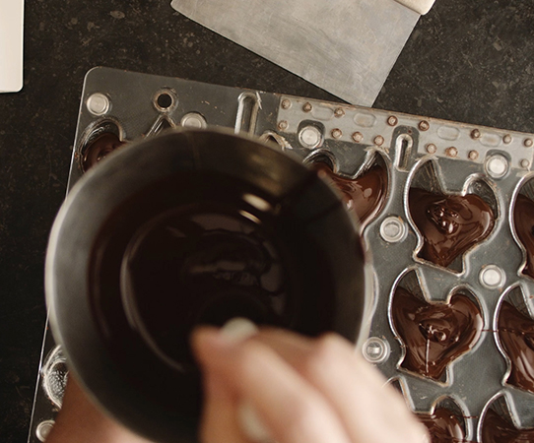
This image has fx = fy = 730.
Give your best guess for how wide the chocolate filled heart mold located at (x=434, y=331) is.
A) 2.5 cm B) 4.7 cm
B
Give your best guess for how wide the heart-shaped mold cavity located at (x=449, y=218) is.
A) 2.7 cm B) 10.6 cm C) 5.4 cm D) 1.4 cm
C
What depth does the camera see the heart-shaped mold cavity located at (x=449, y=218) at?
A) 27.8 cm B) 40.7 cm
B
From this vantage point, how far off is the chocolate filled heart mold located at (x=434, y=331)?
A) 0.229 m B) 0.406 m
B
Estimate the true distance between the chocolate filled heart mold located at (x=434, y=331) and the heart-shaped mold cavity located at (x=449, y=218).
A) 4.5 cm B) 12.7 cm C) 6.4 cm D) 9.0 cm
C
